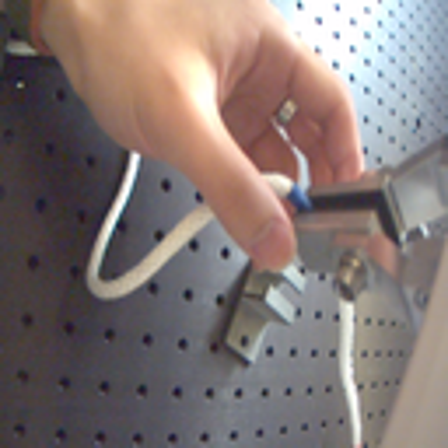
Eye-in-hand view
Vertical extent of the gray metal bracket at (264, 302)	29mm
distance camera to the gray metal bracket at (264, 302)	240mm
